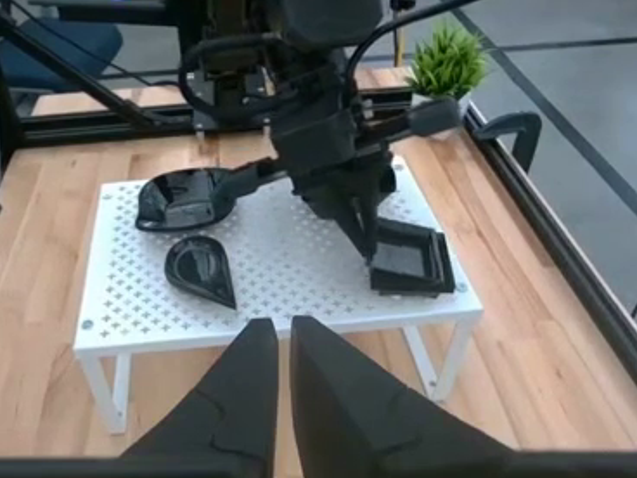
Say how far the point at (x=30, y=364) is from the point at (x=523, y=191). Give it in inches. 25.3 in
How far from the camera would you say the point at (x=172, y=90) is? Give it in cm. 97.9 cm
